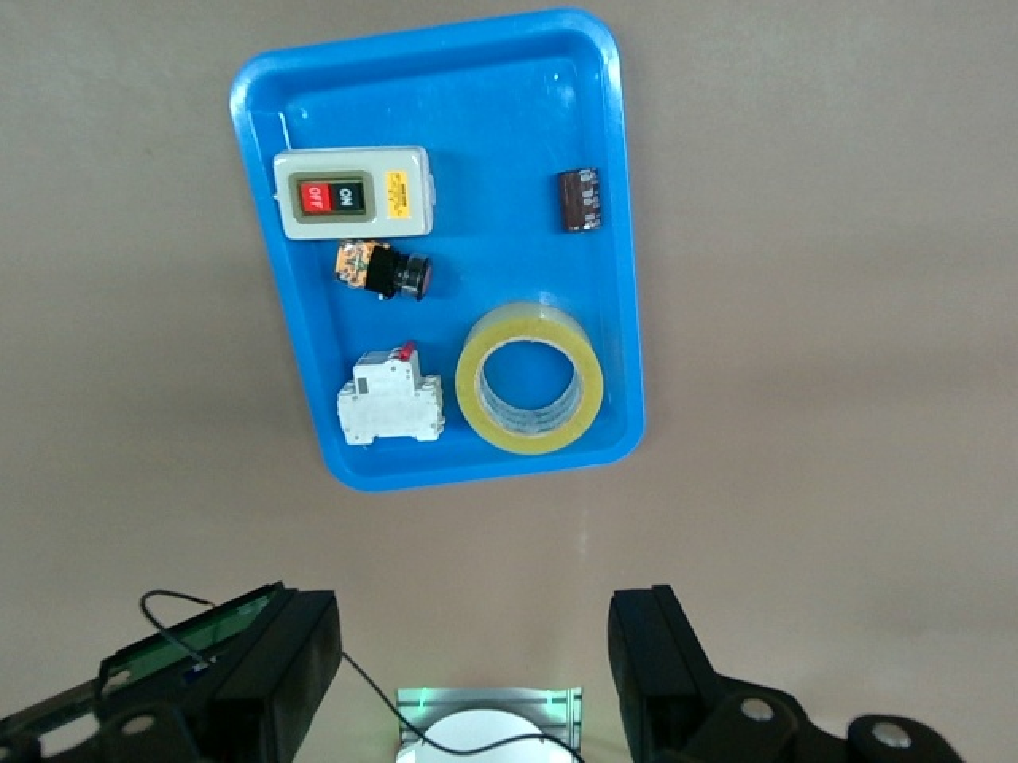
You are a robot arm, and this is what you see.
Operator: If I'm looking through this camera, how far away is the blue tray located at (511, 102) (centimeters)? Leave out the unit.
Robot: 43.7
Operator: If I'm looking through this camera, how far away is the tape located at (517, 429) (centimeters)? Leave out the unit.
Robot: 48.6
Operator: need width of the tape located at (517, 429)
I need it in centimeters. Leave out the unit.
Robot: 10.9
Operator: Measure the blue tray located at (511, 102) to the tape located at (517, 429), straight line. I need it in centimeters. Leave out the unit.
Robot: 24.2
